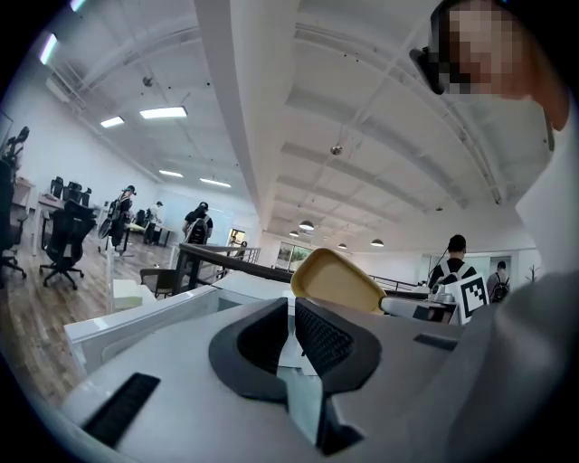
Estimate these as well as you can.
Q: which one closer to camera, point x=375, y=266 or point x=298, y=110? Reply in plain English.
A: Closer: point x=298, y=110
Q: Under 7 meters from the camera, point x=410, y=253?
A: yep
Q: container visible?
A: yep
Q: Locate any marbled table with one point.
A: No marbled table in view, so I can't say.
